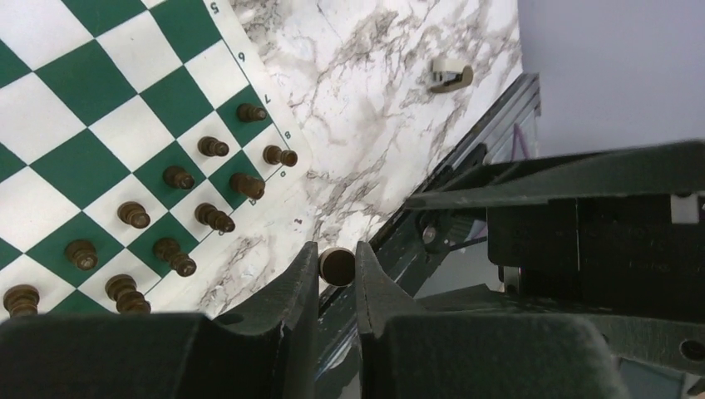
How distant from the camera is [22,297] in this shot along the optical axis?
0.692ft

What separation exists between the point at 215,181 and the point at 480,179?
19.9 centimetres

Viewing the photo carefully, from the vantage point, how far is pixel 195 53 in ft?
0.834

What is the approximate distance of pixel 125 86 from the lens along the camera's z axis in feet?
0.751

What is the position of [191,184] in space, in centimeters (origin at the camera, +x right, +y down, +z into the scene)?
(-11.3, -1.3, 24.8)

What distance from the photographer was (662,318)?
0.148 m

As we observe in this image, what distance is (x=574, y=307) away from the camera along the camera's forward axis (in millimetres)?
165

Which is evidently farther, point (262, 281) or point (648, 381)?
point (648, 381)

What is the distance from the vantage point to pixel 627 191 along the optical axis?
0.152m

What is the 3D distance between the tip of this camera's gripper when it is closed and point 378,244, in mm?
309

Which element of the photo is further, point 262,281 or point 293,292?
point 262,281

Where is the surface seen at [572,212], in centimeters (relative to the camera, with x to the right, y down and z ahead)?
(10.9, 0.4, 18.0)

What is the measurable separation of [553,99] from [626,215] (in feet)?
2.017

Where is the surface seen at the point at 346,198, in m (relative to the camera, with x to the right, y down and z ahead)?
(-0.011, -0.006, 0.396)

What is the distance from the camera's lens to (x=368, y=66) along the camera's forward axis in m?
0.377

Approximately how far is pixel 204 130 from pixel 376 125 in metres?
0.194

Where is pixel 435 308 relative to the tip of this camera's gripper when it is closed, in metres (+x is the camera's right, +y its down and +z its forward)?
(0.043, 0.028, 0.012)

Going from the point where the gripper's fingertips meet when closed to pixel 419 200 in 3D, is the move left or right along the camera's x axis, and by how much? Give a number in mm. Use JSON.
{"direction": "right", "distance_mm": 35}

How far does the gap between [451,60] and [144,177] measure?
0.374 meters

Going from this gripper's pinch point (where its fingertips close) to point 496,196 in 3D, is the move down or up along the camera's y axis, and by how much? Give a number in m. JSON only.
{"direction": "up", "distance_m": 0.022}

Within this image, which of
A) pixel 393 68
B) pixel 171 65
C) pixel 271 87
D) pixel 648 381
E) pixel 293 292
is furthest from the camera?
pixel 648 381

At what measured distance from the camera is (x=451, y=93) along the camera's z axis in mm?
500

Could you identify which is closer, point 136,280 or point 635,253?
point 635,253

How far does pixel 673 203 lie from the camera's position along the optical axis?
0.504 ft

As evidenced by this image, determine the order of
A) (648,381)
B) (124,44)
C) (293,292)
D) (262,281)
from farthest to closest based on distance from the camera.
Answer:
(648,381) > (262,281) > (124,44) > (293,292)

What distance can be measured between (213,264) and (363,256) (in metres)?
0.217

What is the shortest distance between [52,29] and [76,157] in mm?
72
